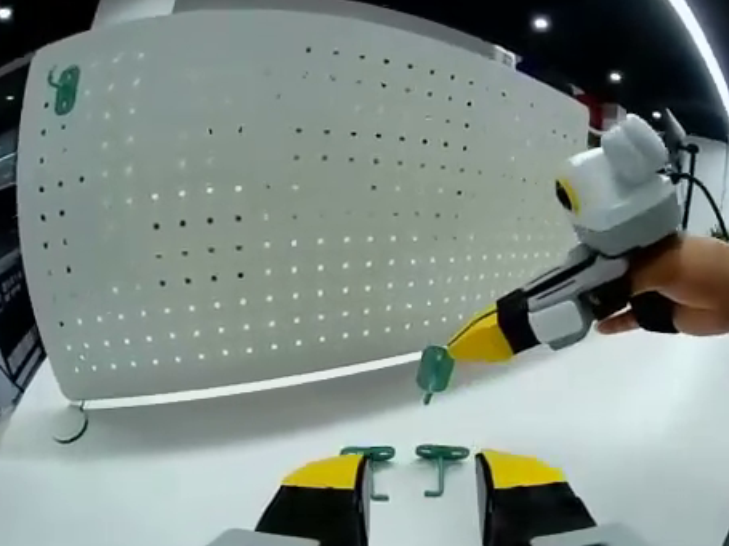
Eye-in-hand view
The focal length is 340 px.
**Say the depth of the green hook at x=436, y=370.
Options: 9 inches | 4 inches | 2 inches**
9 inches

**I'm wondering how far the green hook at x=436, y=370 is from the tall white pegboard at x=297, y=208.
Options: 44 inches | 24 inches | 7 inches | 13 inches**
7 inches

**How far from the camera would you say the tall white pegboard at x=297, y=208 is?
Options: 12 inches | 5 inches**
12 inches

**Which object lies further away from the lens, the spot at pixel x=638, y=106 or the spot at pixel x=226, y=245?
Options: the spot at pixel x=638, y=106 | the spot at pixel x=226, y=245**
the spot at pixel x=638, y=106

